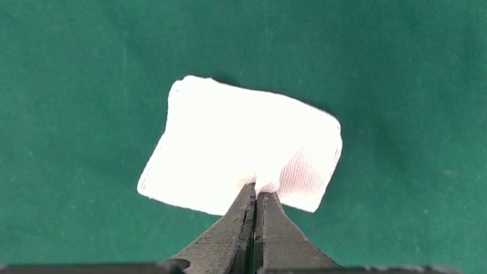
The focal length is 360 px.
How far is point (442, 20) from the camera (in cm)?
11.7
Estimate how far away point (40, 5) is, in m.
0.140
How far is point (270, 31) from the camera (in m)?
0.129
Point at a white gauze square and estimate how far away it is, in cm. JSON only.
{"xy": [228, 146], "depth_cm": 14.3}
